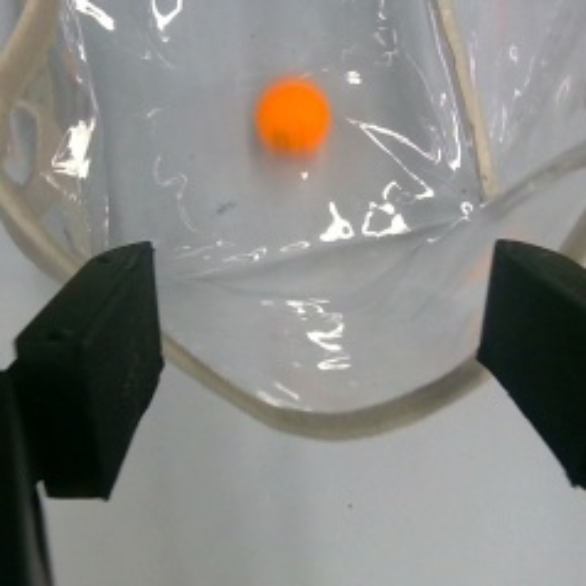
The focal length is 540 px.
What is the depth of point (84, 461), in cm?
7.6
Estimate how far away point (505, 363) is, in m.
0.103
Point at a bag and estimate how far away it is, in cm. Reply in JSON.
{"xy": [508, 104], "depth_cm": 31.5}
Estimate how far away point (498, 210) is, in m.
0.315
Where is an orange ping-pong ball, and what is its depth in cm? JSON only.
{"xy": [294, 114], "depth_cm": 30.6}
